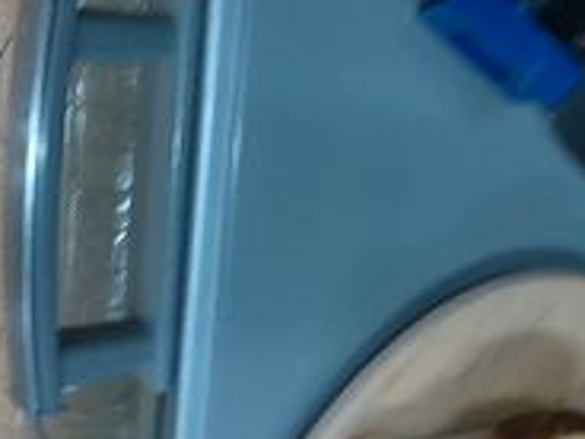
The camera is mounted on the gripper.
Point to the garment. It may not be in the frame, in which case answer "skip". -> skip
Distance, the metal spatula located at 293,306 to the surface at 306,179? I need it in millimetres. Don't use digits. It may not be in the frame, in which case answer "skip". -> skip
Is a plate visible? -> yes
